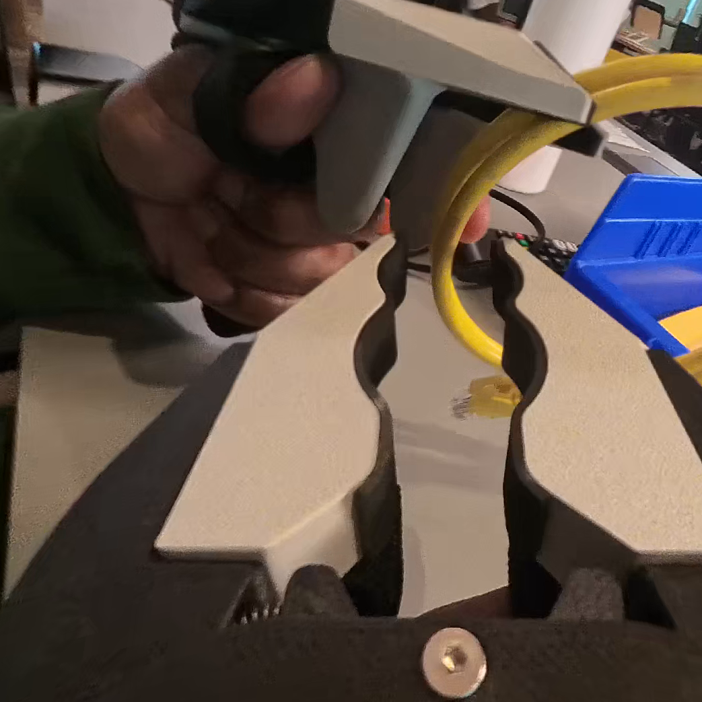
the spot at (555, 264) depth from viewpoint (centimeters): 33.4
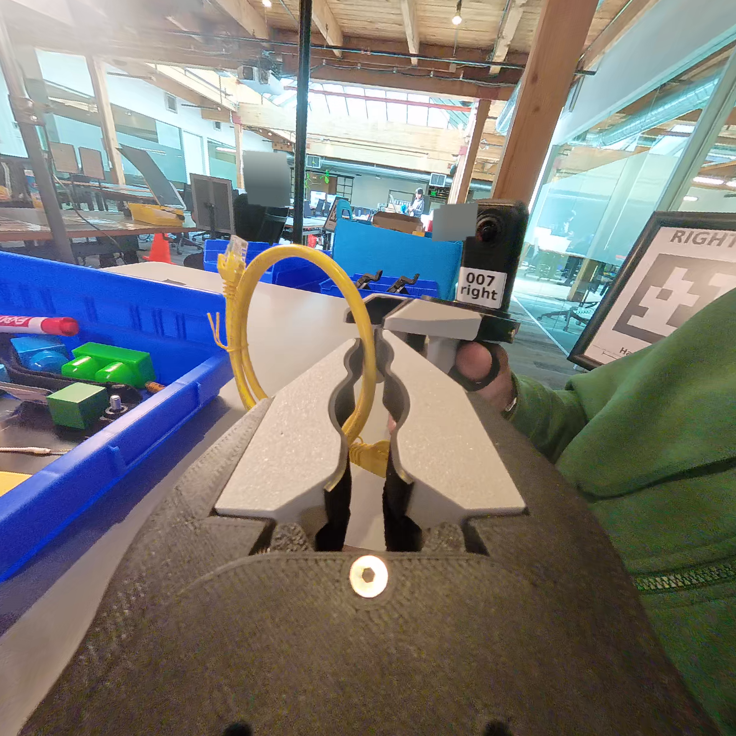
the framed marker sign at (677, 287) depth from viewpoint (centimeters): 53.8
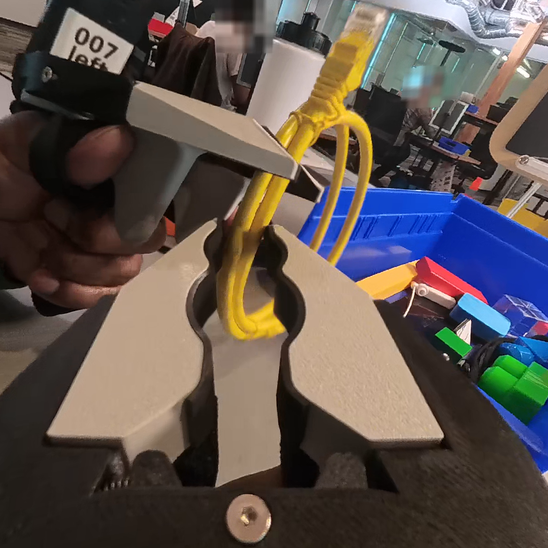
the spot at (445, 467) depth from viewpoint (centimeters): 6.4
